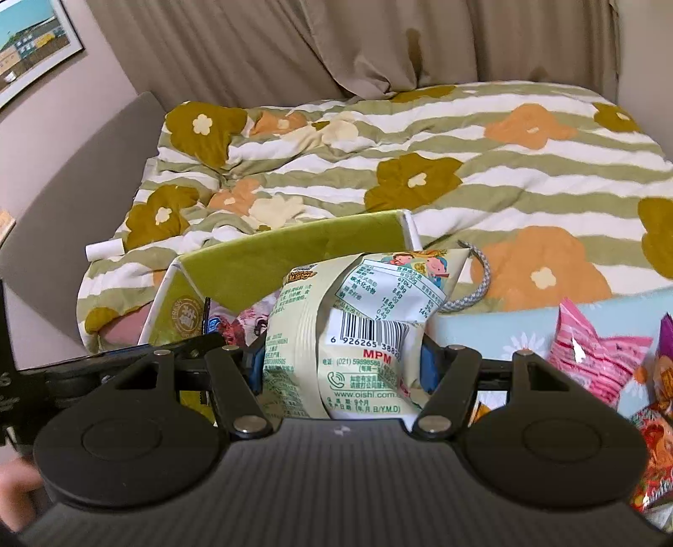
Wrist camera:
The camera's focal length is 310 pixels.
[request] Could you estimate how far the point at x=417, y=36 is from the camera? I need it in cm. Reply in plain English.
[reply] From where the picture was taken, the point at x=417, y=36 is about 86.0cm away.
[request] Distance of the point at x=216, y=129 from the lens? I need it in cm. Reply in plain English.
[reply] The estimated depth of the point at x=216, y=129 from the camera is 93.4cm.
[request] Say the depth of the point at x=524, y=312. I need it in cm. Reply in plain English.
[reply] The estimated depth of the point at x=524, y=312 from the camera is 28.4cm.
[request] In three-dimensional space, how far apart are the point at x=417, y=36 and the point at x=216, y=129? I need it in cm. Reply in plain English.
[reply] The 3D distance between the point at x=417, y=36 and the point at x=216, y=129 comes to 76.8cm.
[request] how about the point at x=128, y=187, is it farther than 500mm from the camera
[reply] yes
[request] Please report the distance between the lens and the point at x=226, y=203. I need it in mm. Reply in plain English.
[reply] The point at x=226, y=203 is at a depth of 904mm.
